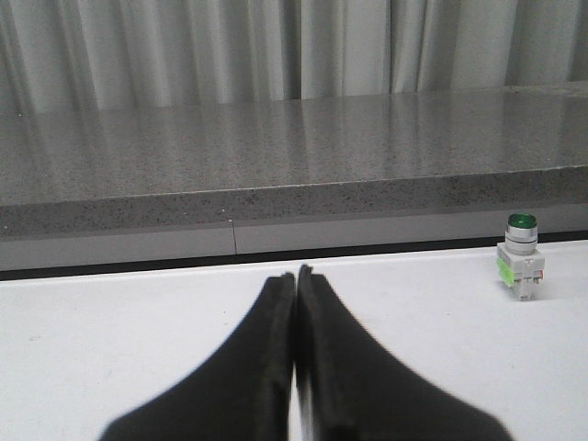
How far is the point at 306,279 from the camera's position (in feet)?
0.382

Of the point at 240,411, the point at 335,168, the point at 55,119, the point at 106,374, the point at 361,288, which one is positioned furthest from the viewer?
the point at 55,119

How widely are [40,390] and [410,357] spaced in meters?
0.303

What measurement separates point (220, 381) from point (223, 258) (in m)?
0.487

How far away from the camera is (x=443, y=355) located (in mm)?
378

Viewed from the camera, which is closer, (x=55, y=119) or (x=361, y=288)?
(x=361, y=288)

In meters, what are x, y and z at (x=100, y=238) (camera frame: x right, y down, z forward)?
(-0.225, 0.044, 0.525)

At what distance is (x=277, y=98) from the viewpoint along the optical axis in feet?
3.567

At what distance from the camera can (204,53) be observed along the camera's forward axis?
1057mm

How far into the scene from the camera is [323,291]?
0.109 meters

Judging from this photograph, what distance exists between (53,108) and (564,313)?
3.645 feet

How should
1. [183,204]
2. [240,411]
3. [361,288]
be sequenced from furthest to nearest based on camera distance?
[183,204]
[361,288]
[240,411]

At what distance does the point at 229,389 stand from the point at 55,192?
54.1 centimetres

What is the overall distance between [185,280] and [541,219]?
424 mm

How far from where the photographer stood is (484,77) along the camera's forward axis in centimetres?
111.9

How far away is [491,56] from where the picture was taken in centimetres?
109.6

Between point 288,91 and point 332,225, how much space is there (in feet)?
2.073

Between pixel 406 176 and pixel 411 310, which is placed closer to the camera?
pixel 411 310

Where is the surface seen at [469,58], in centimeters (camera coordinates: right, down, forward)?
(42.9, -34.7, 111.1)

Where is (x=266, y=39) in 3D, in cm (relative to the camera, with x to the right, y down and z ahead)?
(-6.4, -37.0, 103.8)

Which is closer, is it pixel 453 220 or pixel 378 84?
pixel 453 220

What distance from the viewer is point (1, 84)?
1075mm

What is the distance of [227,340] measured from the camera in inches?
3.39
